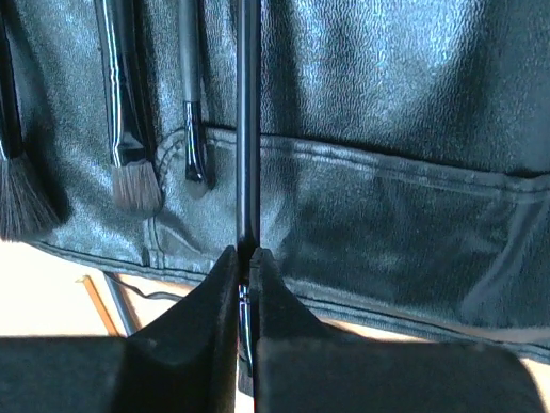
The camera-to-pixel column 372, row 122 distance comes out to 139 mm.
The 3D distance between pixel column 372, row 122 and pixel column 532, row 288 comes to 67 mm.
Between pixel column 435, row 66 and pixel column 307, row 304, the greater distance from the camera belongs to pixel column 307, row 304.
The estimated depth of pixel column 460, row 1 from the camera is 115 mm.
